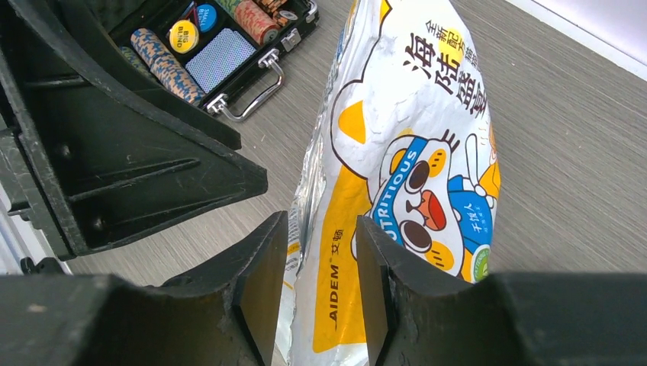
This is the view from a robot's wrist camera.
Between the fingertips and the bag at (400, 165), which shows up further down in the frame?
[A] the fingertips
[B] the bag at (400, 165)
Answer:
A
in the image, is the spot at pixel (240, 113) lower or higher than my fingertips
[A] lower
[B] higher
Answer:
B
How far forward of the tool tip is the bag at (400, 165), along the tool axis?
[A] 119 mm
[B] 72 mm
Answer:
B
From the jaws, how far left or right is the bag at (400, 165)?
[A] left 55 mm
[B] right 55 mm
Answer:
B
